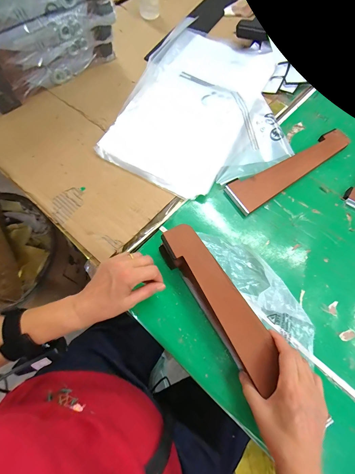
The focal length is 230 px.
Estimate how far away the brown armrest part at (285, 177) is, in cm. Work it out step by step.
Opposite edges: (233, 202), (340, 131)
Real size: about 29.5 cm
Apparent size = sqrt((340 - 233)^2 + (202 - 131)^2) = 128 px
Distance = focal length * real size / apparent size = 230 * 29.5 / 128 = 53.0 cm
